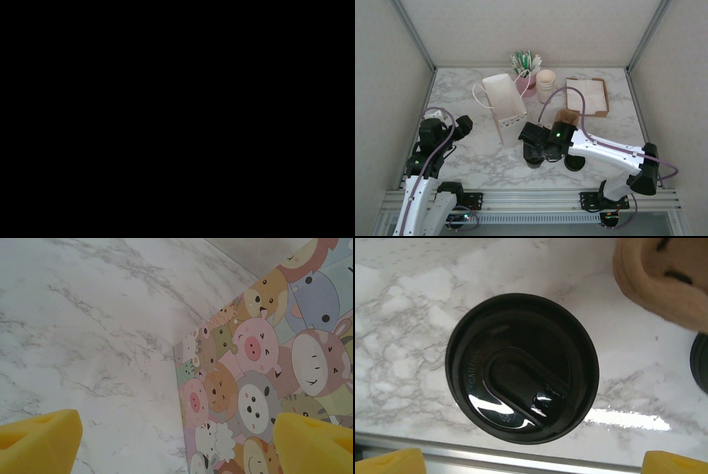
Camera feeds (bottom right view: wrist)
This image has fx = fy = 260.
Find: distance between gripper tips and the tan cup carrier seen at (x=684, y=261). Reply in plain English.
=> Straight-line range from the fingertips to the tan cup carrier seen at (x=684, y=261): 18.1 centimeters.
Fingertips: closer than 3 centimeters to the takeout coffee seen at (x=522, y=367)?
=> no
